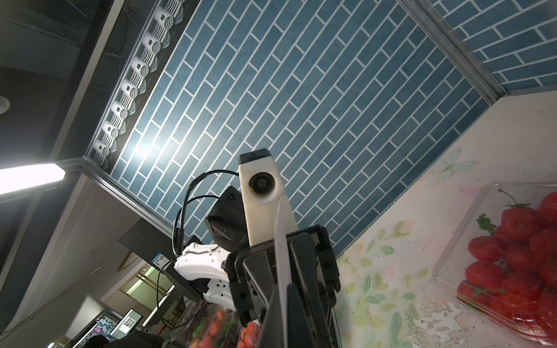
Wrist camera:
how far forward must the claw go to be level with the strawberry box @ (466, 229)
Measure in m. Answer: 0.202 m
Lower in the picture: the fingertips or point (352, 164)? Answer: the fingertips
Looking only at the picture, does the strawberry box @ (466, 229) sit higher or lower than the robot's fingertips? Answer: higher
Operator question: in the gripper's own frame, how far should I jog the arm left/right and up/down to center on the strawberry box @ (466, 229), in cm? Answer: 31.2 cm to the right and 13.0 cm down
